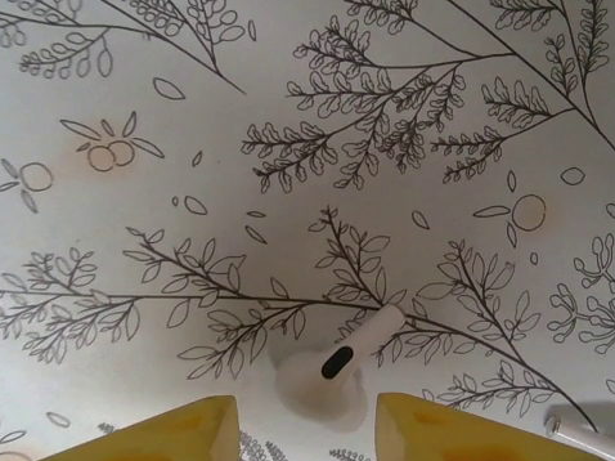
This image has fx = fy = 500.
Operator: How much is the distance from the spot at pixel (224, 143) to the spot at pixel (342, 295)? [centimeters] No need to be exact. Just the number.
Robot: 4
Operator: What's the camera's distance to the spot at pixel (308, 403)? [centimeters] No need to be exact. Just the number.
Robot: 12
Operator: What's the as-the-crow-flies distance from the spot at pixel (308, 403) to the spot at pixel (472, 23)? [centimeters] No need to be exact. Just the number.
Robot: 9
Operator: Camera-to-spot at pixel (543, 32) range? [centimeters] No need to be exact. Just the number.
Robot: 11
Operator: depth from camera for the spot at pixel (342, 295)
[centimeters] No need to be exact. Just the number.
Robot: 12
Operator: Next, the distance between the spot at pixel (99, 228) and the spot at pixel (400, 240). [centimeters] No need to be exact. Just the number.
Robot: 6
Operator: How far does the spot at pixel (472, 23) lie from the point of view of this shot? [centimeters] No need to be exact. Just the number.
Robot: 11
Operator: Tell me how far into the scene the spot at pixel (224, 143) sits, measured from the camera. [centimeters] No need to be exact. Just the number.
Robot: 10
